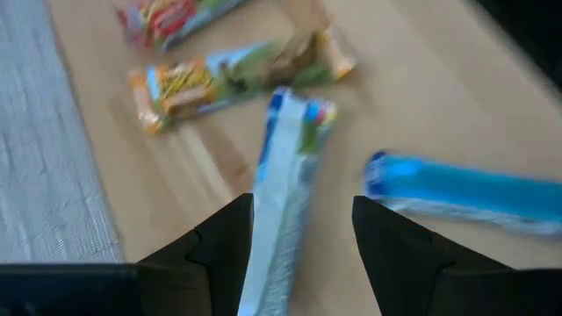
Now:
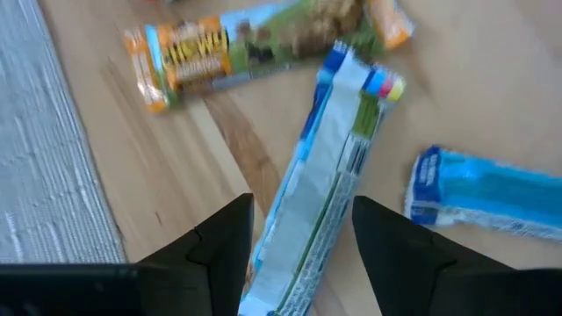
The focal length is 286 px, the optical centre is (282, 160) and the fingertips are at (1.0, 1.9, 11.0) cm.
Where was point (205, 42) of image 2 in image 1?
[193, 77]
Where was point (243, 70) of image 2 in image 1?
[224, 97]
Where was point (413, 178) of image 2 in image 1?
[364, 177]
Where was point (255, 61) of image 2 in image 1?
[233, 90]
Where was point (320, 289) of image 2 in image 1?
[292, 291]
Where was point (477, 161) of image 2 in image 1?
[417, 162]
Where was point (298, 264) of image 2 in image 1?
[269, 266]
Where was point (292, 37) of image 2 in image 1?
[262, 71]
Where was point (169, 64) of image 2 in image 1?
[165, 94]
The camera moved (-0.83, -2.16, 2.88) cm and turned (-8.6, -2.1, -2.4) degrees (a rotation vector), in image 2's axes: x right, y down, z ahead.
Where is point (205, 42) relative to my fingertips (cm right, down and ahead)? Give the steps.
Match in image 1: (193, 77)
Lens distortion: small
With the camera's turn undone = (193, 77) rotated by (8.6, 2.1, 2.4) degrees = (204, 25)
Disparity in y = 25 - 42 = -17 px
Pixels from centre = 25 - 160 = -135 px
Depth = (focal length × move down - pixels from centre × move ahead) / disparity = (286 × (-2.16) - (-135) × 2.88) / (-17) = (-617.76 - (-388.8)) / (-17) = -228.96 / (-17) = 13.5 cm
Right of the camera = (x - centre x) × depth / focal length = (205 - 282) × 13.5 / 286 = -3.6 cm
Down from the camera = (y - centre y) × depth / focal length = (42 - 160) × 13.5 / 286 = -5.6 cm
From the fingertips = (right, down, depth) - fingertips = (-3.6, -5.6, 13.5) - (1.0, 1.9, 11.0) = (-4.6, -7.5, 2.5) cm
Is that point where the fingertips would close? no
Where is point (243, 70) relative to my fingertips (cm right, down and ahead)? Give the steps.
Match in image 1: (224, 97)
Lens distortion: small
With the camera's turn undone = (224, 97) rotated by (8.6, 2.1, 2.4) degrees = (236, 48)
Disparity in y = 48 - 70 = -22 px
Pixels from centre = 48 - 160 = -112 px
Depth = (focal length × move down - pixels from centre × move ahead) / disparity = (286 × (-2.16) - (-112) × 2.88) / (-22) = (-617.76 - (-322.56)) / (-22) = -295.2 / (-22) = 13.4 cm
Right of the camera = (x - centre x) × depth / focal length = (243 - 282) × 13.4 / 286 = -1.8 cm
Down from the camera = (y - centre y) × depth / focal length = (70 - 160) × 13.4 / 286 = -4.2 cm
From the fingertips = (right, down, depth) - fingertips = (-1.8, -4.2, 13.4) - (1.0, 1.9, 11.0) = (-2.8, -6.1, 2.4) cm
Is that point where the fingertips would close? no
